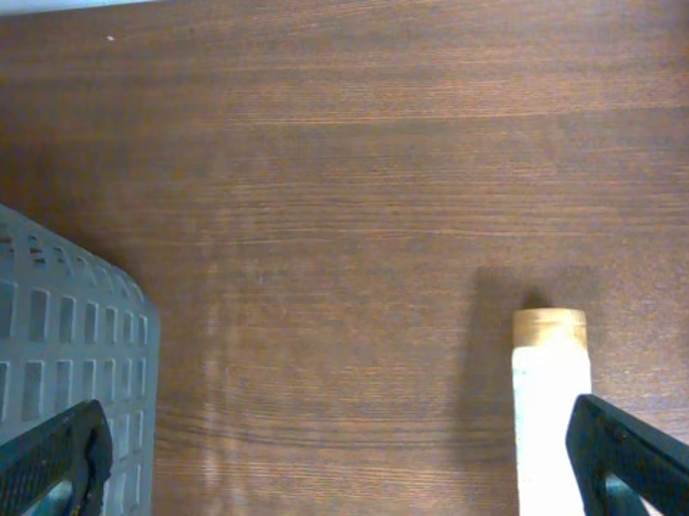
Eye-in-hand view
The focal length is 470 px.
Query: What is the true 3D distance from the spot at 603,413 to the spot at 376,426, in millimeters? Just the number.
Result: 298
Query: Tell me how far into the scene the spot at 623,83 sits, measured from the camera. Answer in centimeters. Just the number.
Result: 39.4
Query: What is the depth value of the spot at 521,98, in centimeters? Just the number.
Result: 40.3
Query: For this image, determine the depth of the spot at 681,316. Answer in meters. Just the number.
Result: 0.350
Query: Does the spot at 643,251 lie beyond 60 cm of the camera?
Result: No
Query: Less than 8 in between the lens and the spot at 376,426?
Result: No
